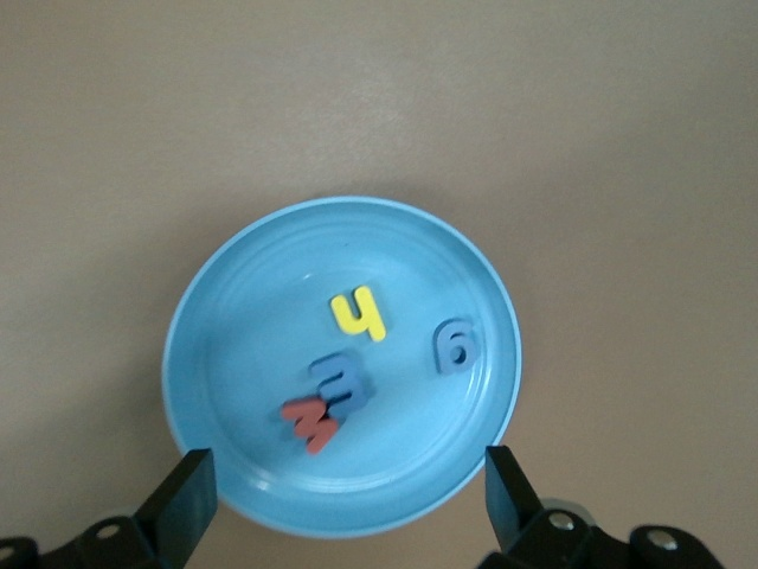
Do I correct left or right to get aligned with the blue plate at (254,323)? Left
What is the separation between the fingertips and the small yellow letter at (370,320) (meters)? 0.112 m
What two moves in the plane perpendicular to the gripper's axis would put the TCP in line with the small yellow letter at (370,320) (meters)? 0.005 m right, then 0.027 m up
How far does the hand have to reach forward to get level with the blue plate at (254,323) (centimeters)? 10.3 cm
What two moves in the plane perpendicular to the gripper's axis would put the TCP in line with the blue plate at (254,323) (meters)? 0.061 m left, then 0.027 m up
